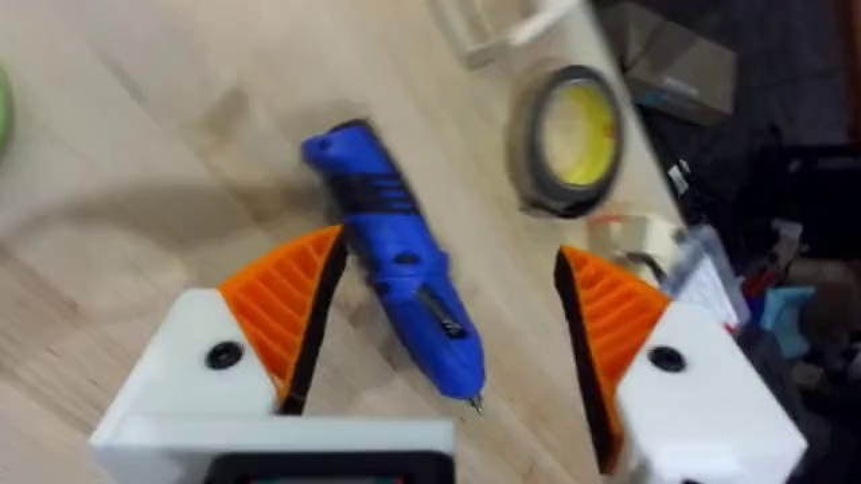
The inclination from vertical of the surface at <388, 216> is 81 degrees.
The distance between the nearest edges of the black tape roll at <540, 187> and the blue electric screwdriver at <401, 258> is 0.09 m.
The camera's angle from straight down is 31 degrees.
